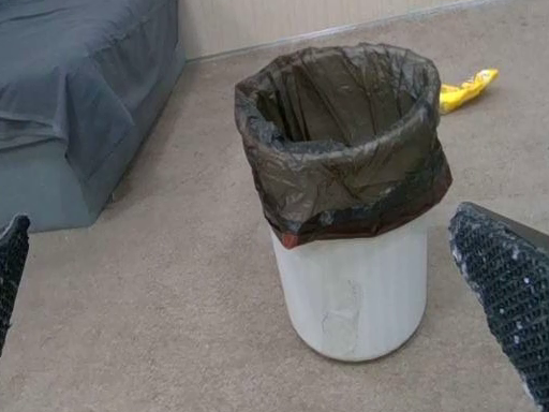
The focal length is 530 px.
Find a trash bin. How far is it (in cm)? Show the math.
Location: (353, 285)
Opposite edges: (264, 213), (445, 191)
Apparent size = √((445 - 264)² + (213 - 191)²) = 182 px
Real size ≈ 21.2 cm
Distance from the camera = focal length × real size / apparent size = 530 × 21.2 / 182 = 61.7 cm
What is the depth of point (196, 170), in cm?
120.8
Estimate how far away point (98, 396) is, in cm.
76.7
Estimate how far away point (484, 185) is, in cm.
90.3
